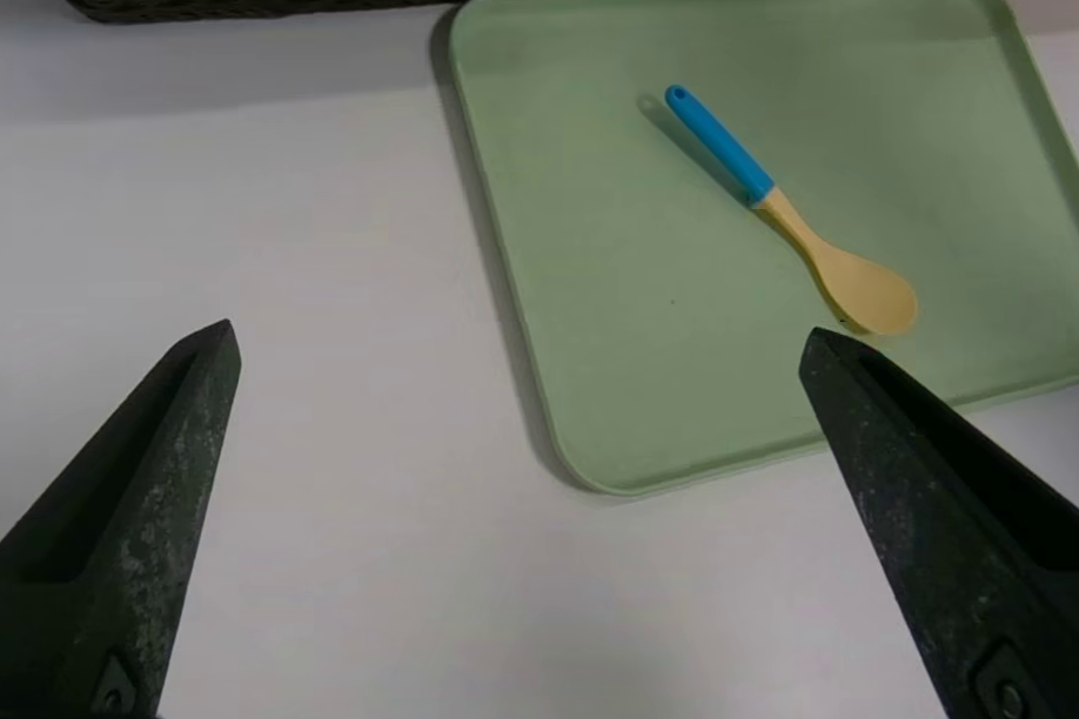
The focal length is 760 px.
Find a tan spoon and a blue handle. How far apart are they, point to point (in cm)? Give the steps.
Tan spoon: pixel (869, 294), depth: about 40.2 cm
Blue handle: pixel (696, 118), depth: about 39.2 cm
Gap across the image: about 13.2 cm
Depth gap = 40.2 - 39.2 = 1.0 cm
Straight-line distance = sqrt(gap across the image^2 + depth gap^2) = sqrt(13.2^2 + 1.0^2) = 13.2 cm
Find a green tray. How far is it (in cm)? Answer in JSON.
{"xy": [864, 73], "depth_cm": 45.3}
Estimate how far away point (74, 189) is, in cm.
33.6
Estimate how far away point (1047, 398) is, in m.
0.422
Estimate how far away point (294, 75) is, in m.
0.374
